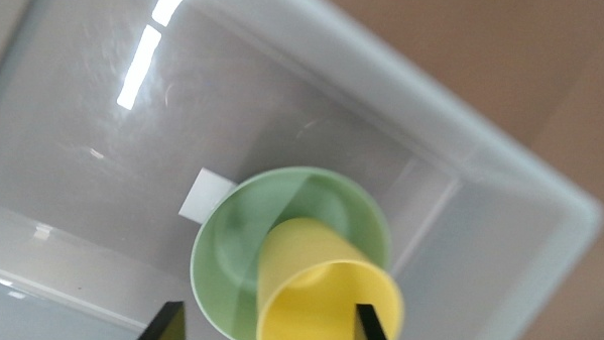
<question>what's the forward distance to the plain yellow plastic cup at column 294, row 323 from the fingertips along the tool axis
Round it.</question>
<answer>About 8 cm.</answer>
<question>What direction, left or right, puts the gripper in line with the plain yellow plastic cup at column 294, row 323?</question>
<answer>I'm going with right.</answer>
